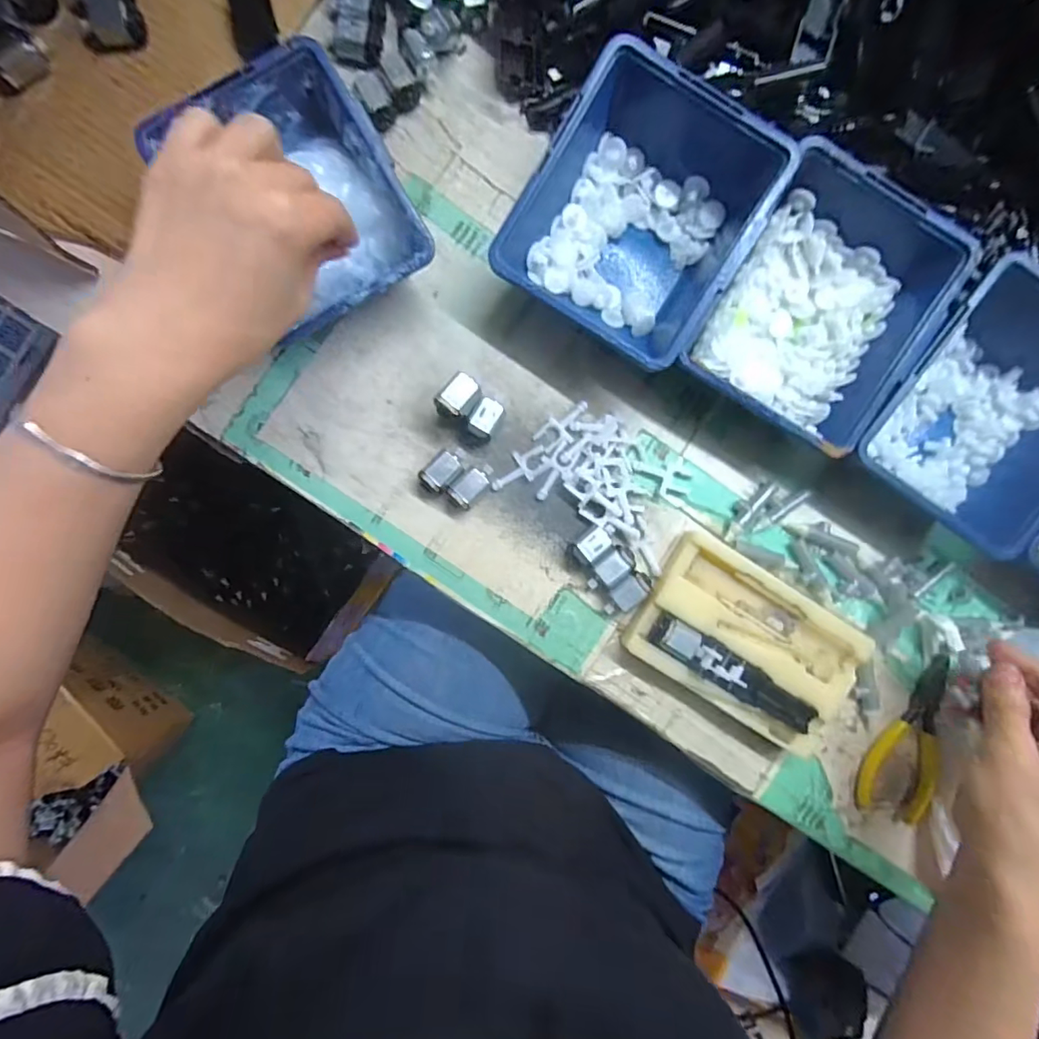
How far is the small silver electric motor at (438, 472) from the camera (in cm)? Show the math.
Opposite edges: (424, 489), (458, 454)
Actual span ≈ 3.1 cm
Apparent span = √((458 − 424)² + (489 − 454)²) = 49 px
Focal length ≈ 520 px
Depth = focal length × actual span / apparent span = 520 × 3.1 / 49 = 32.9 cm
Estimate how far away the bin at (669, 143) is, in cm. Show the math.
Opposite edges: (712, 88), (568, 319)
Actual span ≈ 15.9 cm
Apparent span = √((712 − 568)² + (319 − 88)²) = 272 px
Depth = focal length × actual span / apparent span = 520 × 15.9 / 272 = 30.4 cm
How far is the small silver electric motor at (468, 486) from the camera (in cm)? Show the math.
Opposite edges: (451, 504), (488, 470)
Actual span ≈ 3.2 cm
Apparent span = √((488 − 451)² + (504 − 470)²) = 50 px
Depth = focal length × actual span / apparent span = 520 × 3.2 / 50 = 33.3 cm
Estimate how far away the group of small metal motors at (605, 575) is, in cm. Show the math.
Opposite edges: (580, 536), (639, 605)
Actual span ≈ 5.8 cm
Apparent span = √((639 − 580)² + (605 − 536)²) = 91 px
Depth = focal length × actual span / apparent span = 520 × 5.8 / 91 = 33.1 cm
